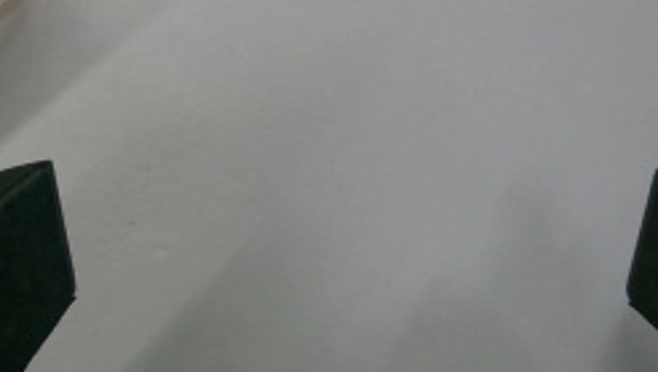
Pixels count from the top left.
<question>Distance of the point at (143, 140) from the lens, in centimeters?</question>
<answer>About 14.5 centimeters.</answer>
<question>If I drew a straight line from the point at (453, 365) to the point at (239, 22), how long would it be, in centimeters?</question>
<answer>Best guess: 10.8 centimeters.</answer>
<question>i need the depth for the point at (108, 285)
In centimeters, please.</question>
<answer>Close to 12.5 centimeters.</answer>
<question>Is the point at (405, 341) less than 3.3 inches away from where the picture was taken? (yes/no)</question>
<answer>no</answer>
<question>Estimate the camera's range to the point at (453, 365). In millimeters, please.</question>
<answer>It's about 116 millimeters away.</answer>
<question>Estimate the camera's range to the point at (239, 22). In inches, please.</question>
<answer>Close to 6.5 inches.</answer>
